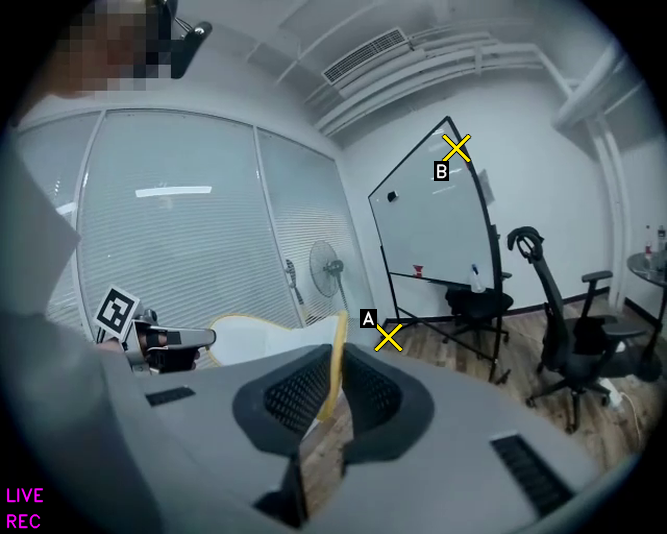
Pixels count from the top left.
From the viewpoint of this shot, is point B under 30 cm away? No.
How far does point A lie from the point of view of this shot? 182 cm.
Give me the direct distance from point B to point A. 195 cm.
